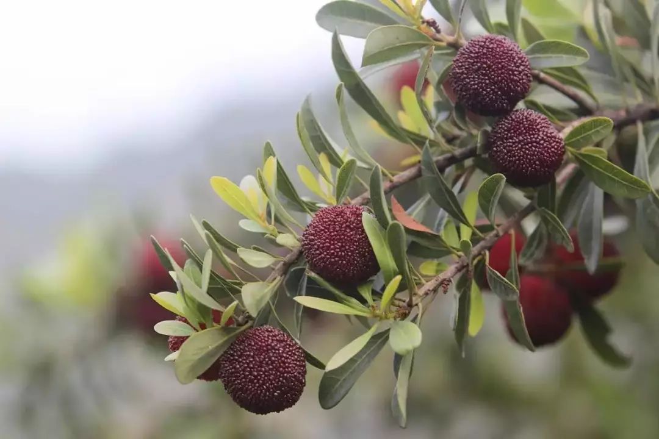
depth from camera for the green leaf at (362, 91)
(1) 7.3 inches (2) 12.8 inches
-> (2)
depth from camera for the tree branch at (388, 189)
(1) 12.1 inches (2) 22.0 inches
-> (1)
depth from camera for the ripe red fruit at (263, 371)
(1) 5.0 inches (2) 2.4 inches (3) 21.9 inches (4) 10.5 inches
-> (4)
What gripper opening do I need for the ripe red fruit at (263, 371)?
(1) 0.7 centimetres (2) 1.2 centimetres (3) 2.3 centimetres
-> (3)
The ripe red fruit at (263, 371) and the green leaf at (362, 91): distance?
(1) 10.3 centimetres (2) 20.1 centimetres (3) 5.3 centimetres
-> (1)
